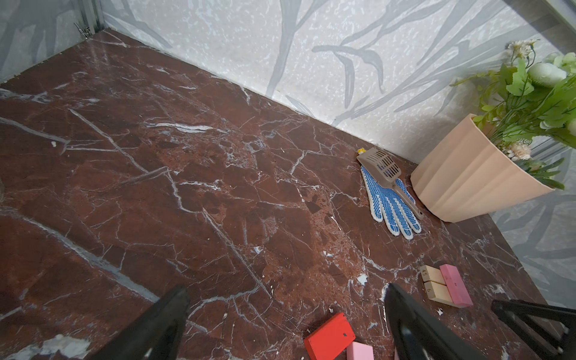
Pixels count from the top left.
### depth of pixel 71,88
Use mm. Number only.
300

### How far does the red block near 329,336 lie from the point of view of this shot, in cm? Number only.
23.7

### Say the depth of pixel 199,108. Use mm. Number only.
385

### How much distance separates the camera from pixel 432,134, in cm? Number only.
60.7

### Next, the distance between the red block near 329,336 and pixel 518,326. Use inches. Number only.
9.7

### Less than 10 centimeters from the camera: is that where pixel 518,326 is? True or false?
false

